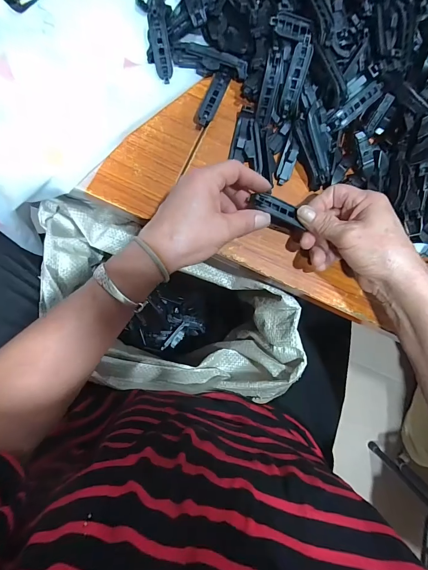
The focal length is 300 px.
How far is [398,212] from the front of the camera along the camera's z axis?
34.0 cm

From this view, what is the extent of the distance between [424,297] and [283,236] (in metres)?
0.149

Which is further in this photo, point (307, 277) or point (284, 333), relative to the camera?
point (284, 333)

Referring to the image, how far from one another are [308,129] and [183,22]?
7.50 inches

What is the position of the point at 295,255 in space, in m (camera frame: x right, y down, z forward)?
(0.093, -0.034, 0.345)

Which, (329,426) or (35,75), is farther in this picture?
(329,426)

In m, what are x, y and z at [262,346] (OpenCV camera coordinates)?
(0.067, 0.085, 0.414)

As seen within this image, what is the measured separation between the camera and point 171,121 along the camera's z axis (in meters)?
0.347

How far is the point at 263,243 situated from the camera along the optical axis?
344 mm

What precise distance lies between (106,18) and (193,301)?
48.6 centimetres

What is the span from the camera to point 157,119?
345 mm

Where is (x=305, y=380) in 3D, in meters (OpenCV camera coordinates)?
(0.131, 0.137, 0.430)

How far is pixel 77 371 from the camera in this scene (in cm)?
25.2

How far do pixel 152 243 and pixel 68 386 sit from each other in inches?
5.48

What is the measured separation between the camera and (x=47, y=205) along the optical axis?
16.80 inches

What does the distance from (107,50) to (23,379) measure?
0.349 meters

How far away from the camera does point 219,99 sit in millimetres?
339

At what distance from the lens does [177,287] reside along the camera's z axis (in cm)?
68.3

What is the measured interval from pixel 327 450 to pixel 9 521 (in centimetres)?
38.4

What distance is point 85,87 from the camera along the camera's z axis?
0.324 meters

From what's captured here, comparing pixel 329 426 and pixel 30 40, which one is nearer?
pixel 30 40
